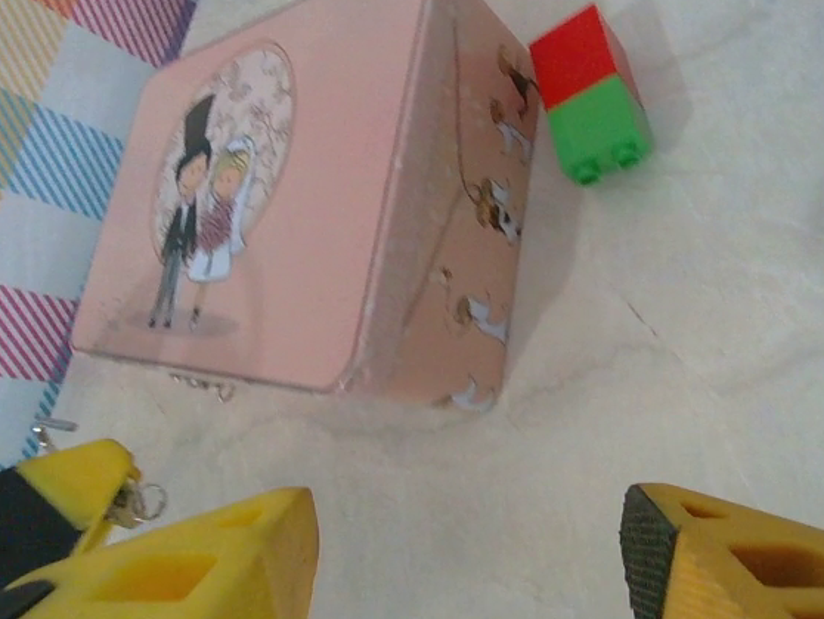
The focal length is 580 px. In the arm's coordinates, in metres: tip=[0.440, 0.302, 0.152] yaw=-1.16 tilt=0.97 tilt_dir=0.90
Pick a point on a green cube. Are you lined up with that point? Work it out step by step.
Green cube: at (601, 130)
Spot straight below the gripper: (692, 514)
Offset right in the picture ≈ -0.004 m
Offset up in the picture ≈ 0.135 m
Picture right, in the arm's axes = (cos(yaw), sin(yaw)) = (cos(-1.16), sin(-1.16)) = (0.399, -0.917)
Picture up, in the arm's axes = (-sin(yaw), cos(yaw)) = (0.917, 0.399)
Move = offset right × picture right + offset up × picture up = -0.004 × (0.399, -0.917) + 0.135 × (0.917, 0.399) = (0.122, 0.058) m
Target = tip + move = (0.440, 0.302) + (0.122, 0.058) = (0.562, 0.360) m
Distance to move = √(0.122² + 0.058²) = 0.135 m
Lined up (within 0.02 m)? 0.135 ≥ 0.02, so no
